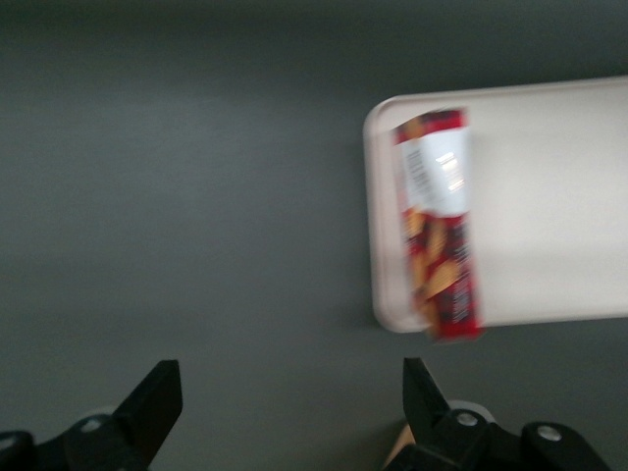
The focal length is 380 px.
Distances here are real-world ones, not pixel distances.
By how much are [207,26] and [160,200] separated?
7.88 inches

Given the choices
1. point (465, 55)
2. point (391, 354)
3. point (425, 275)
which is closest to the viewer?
point (425, 275)

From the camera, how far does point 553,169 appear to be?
0.427 metres

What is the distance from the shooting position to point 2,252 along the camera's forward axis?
1.507 ft

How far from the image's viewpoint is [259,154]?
43.5cm

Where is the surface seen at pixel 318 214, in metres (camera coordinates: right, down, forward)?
(0.002, -0.031, 0.444)

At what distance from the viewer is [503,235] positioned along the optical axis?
44.0cm

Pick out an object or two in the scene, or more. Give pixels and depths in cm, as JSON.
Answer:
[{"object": "tray", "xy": [549, 196], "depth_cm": 43.2}]

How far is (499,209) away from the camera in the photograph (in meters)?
0.436

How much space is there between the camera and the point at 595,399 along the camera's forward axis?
0.469 metres

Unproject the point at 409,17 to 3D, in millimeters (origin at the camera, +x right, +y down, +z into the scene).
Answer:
(100, -242, 409)

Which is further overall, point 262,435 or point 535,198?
point 262,435

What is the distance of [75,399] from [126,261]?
20.1cm

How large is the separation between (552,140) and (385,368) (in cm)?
32.8

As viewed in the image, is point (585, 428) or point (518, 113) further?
point (585, 428)

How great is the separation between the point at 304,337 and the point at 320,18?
365 millimetres

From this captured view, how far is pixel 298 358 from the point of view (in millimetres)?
472

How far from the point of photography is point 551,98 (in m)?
0.416
